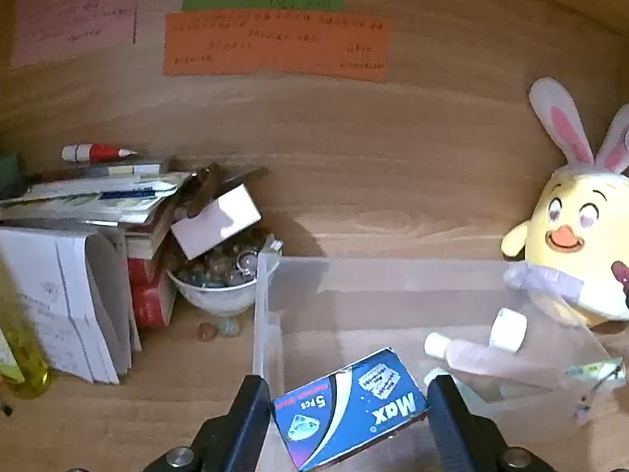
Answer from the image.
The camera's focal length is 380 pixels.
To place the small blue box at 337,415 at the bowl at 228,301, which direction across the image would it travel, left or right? left
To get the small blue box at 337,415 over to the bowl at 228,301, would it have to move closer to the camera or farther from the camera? farther
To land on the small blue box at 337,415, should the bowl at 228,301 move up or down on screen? down
